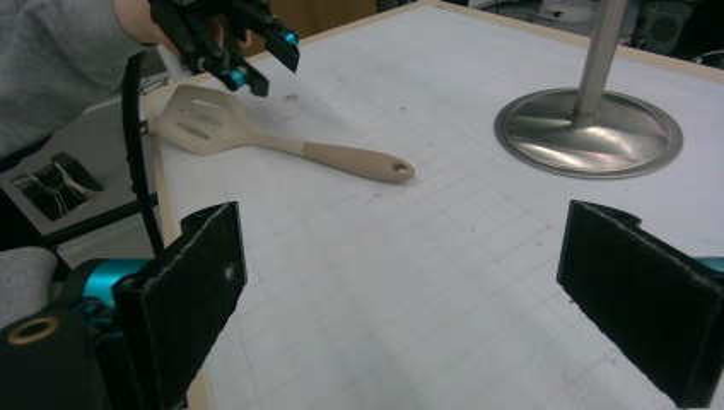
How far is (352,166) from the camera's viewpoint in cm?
33.0

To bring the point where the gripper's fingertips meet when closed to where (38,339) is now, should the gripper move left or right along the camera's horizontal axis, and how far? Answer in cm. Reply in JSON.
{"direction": "left", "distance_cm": 5.5}

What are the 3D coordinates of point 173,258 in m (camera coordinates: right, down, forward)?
(-0.034, 0.010, 0.067)

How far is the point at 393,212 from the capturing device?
0.290 meters

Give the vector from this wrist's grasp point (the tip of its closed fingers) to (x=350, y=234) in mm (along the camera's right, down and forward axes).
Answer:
(-17, 16, 168)

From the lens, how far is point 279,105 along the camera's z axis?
1.543 ft

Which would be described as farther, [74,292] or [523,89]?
[523,89]

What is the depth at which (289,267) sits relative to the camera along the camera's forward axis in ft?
0.872

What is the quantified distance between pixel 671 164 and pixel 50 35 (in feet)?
1.745

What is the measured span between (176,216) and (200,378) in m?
0.165

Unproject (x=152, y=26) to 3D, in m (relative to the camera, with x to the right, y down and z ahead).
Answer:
(-0.190, -0.161, 0.335)

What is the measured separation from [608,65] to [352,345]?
28.8 cm

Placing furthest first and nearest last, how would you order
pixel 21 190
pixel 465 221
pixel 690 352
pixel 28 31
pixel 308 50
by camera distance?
1. pixel 21 190
2. pixel 308 50
3. pixel 28 31
4. pixel 465 221
5. pixel 690 352

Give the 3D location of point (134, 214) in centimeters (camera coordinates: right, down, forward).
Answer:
(-94.2, 4.2, 152.8)

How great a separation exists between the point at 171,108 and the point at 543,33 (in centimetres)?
49.3

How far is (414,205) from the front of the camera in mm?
292

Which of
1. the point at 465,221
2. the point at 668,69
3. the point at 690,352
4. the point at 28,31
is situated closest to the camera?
the point at 690,352

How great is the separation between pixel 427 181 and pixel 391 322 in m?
0.133

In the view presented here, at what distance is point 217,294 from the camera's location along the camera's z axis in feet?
0.270

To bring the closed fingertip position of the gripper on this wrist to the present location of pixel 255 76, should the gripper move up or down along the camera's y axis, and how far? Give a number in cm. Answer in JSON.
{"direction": "up", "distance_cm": 12.0}

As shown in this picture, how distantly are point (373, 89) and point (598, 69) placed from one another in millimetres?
244

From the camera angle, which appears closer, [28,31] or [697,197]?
[697,197]

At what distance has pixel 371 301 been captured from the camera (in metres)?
0.234

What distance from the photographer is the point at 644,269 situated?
7.0cm

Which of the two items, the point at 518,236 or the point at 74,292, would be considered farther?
the point at 518,236

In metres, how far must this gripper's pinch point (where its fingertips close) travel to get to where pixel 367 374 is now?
0.123

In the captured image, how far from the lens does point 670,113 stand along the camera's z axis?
0.329 metres
